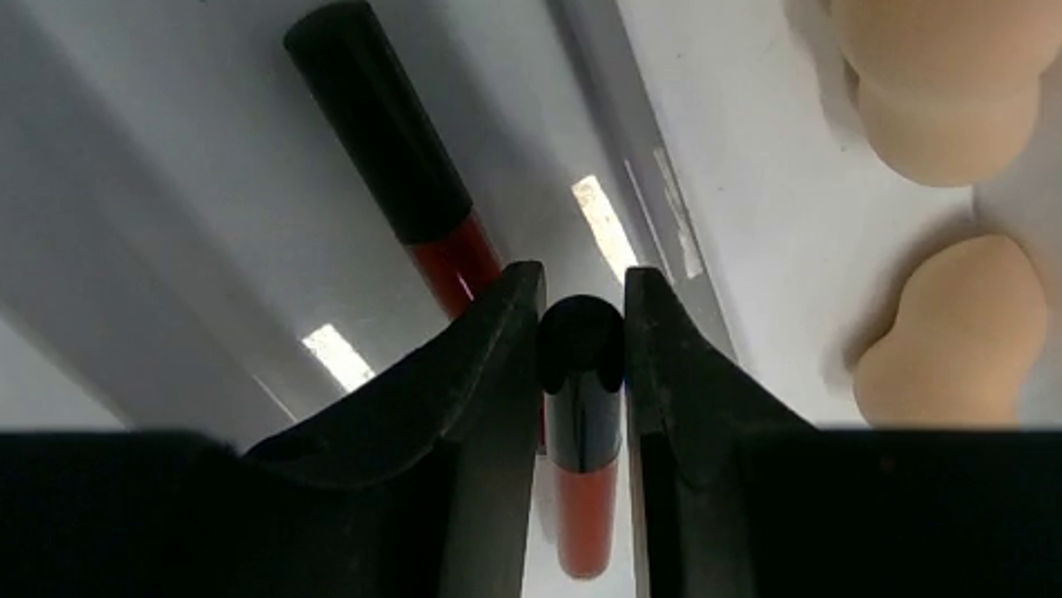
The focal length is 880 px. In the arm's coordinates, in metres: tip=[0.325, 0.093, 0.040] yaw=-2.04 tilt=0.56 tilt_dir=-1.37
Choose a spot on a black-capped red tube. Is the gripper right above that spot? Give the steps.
Black-capped red tube: pixel (578, 460)
Going straight down, the gripper lands at: (586, 282)
Gap right in the picture ≈ -0.008 m
Gap up in the picture ≈ -0.026 m
Picture right, in the arm's axes = (cos(yaw), sin(yaw)) = (cos(-2.04), sin(-2.04)) = (-0.452, -0.892)
Picture up, in the arm's axes = (-sin(yaw), cos(yaw)) = (0.892, -0.452)
Move = gap right × picture right + gap up × picture up = -0.008 × (-0.452, -0.892) + (-0.026) × (0.892, -0.452) = (-0.020, 0.019) m
Goal = tip + move = (0.325, 0.093) + (-0.020, 0.019) = (0.305, 0.112) m
Length of the move = √((-0.020)² + 0.019²) = 0.028 m
Lined up (within 0.02 m)? 0.028 ≥ 0.02, so no
